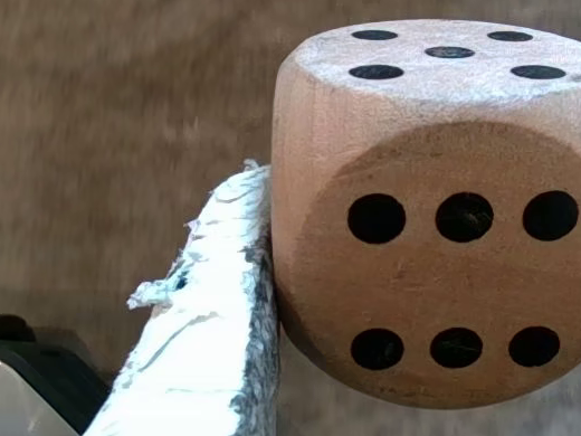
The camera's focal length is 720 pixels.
Has the point at (x=230, y=97) got more than 0.34 m of space between it and the camera?
Yes.
Has the point at (x=34, y=58) got more than 2 m of space between it and the camera?
No.
Has the point at (x=77, y=201) got more than 1.1 m of space between it and the camera?
No.
